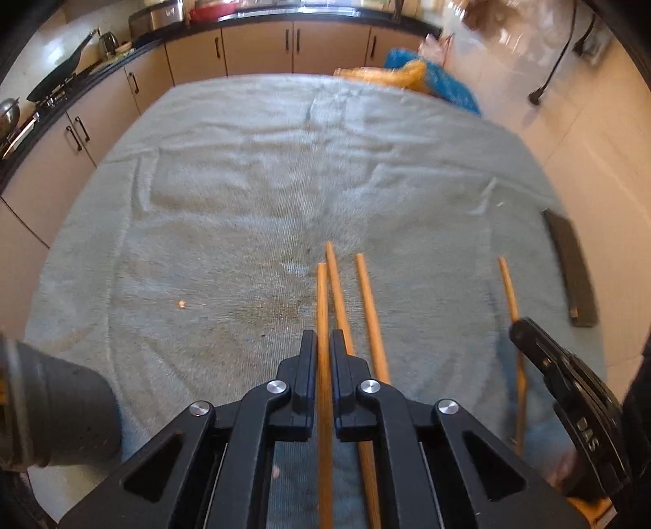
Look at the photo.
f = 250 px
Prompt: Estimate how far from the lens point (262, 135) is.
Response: About 23.7 centimetres

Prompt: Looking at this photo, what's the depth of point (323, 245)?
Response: About 18.0 centimetres

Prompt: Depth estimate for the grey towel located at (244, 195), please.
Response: About 19.7 centimetres

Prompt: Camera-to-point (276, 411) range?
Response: About 7.3 centimetres

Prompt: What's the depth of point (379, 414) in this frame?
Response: About 6.7 centimetres

